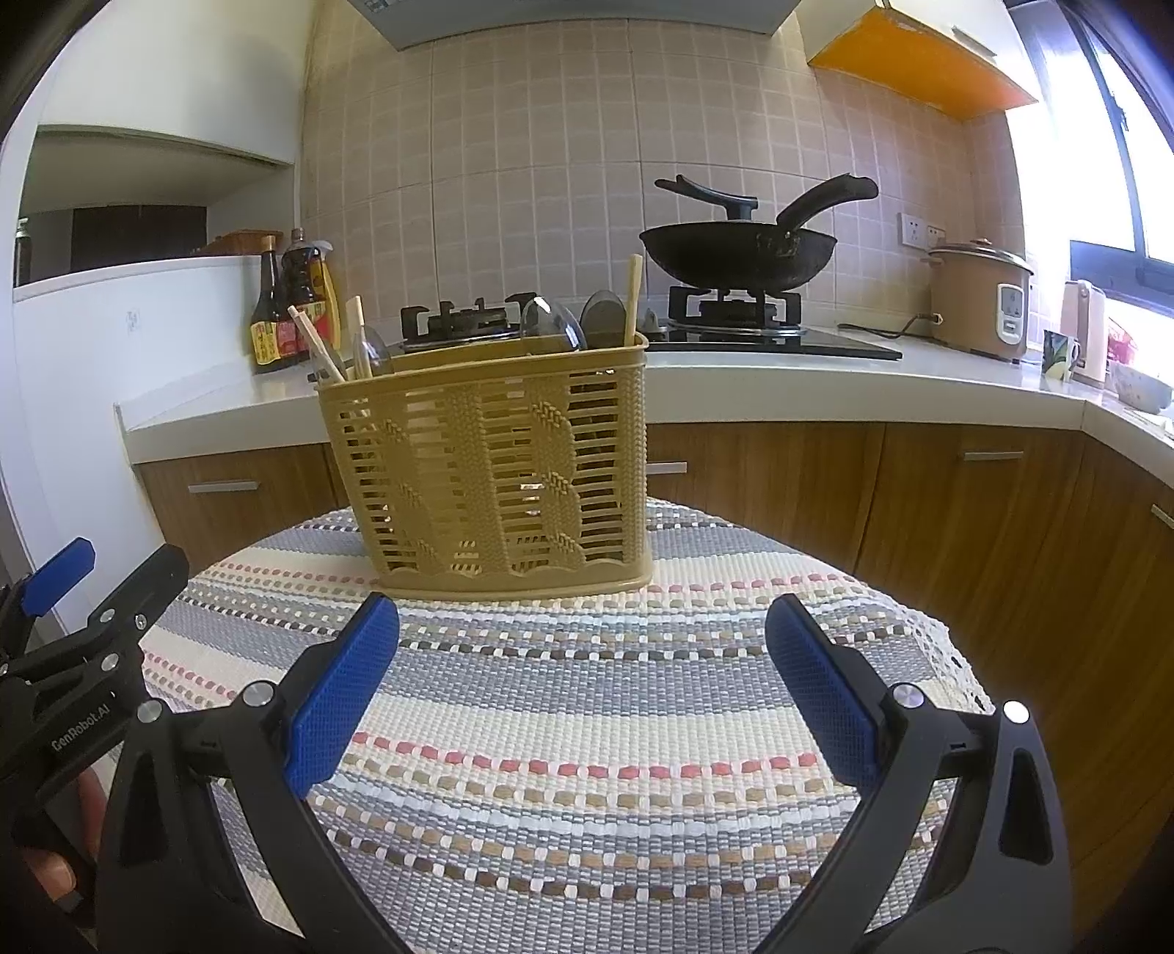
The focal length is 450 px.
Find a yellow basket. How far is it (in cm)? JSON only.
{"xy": [491, 465], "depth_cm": 23.2}
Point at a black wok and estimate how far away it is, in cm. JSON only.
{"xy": [739, 253], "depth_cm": 51.4}
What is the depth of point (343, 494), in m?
0.443
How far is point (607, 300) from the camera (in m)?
0.250
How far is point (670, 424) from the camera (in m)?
0.391
